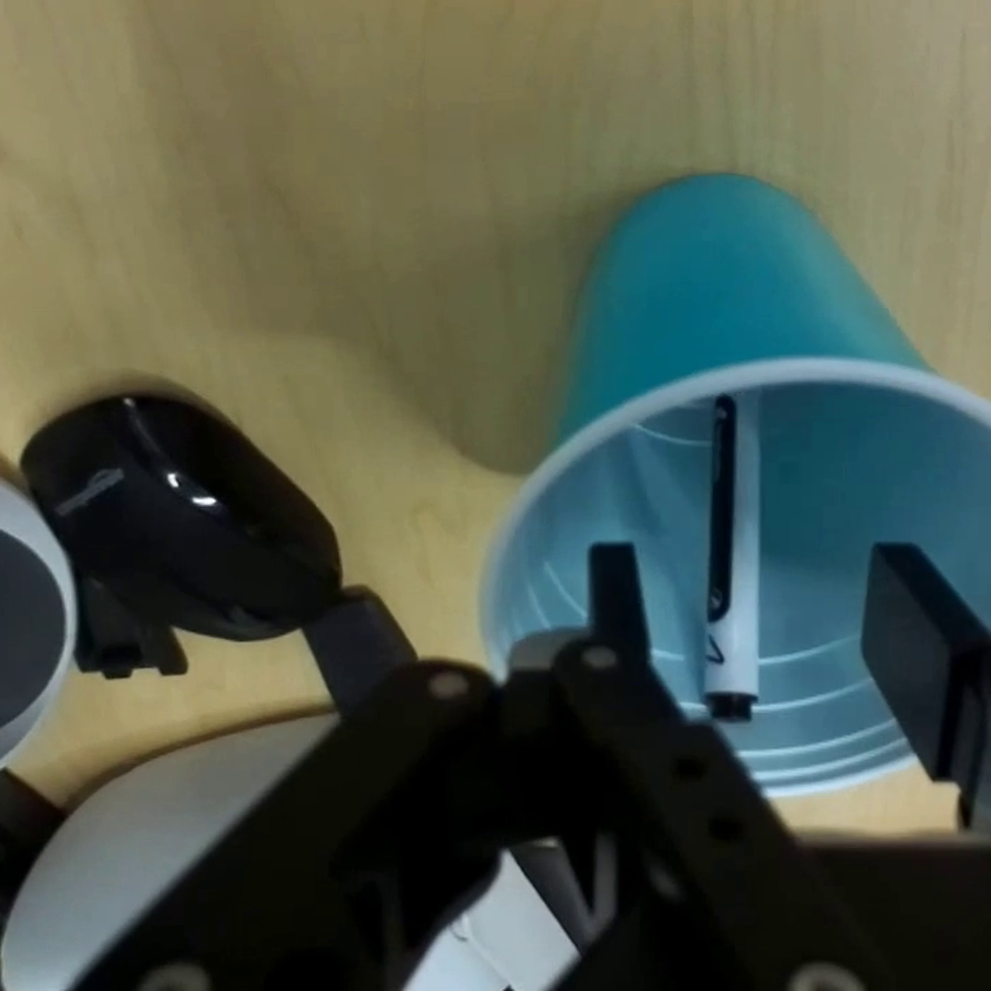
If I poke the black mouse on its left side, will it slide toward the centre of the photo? Yes
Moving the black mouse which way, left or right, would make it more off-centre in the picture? Left
